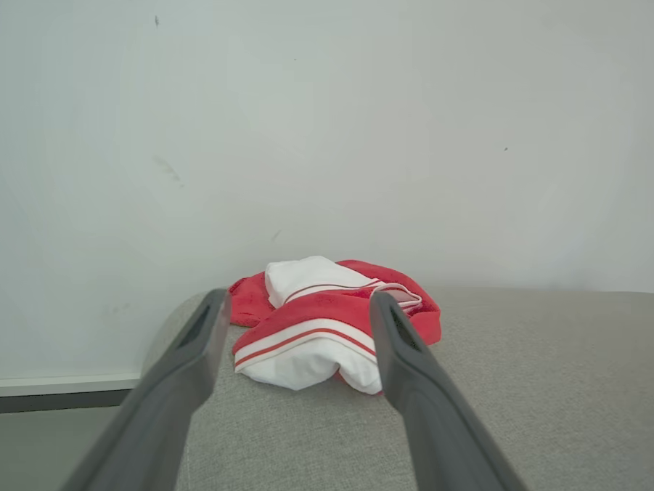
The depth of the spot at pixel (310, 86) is 46.9 cm.
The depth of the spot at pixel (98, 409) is 55.5 cm.
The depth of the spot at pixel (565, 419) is 29.0 cm.
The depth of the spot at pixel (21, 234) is 41.7 cm.
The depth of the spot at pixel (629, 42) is 60.8 cm.
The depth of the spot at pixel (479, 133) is 58.9 cm.
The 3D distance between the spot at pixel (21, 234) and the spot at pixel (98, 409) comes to 33.0 cm.
